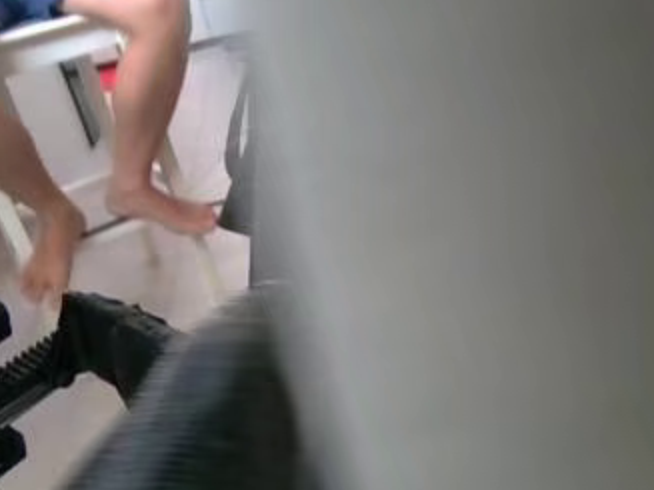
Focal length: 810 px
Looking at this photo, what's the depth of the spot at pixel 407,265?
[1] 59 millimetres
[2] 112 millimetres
1
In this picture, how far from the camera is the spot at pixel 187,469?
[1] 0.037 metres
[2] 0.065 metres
2
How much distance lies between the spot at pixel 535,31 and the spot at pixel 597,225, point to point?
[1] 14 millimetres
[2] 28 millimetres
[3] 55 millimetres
1
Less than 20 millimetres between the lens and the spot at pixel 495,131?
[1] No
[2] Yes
1
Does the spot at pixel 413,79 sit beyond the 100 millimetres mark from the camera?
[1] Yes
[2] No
2
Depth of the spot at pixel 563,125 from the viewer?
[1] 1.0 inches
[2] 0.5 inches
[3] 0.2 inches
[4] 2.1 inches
4
